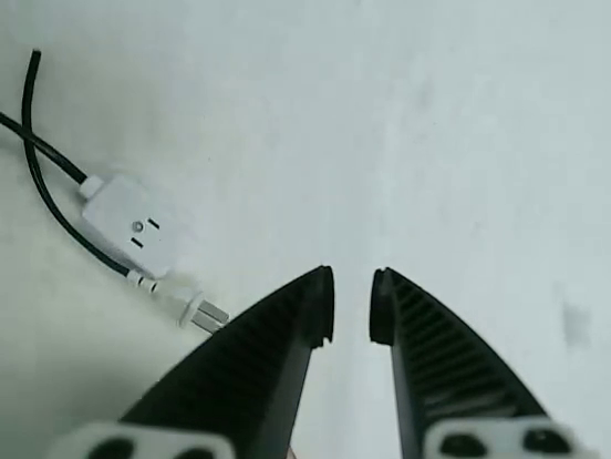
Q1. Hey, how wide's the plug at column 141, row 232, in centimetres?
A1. around 3.4 centimetres

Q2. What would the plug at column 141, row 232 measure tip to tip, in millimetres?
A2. around 55 millimetres

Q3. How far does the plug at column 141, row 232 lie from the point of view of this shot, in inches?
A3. around 9.2 inches

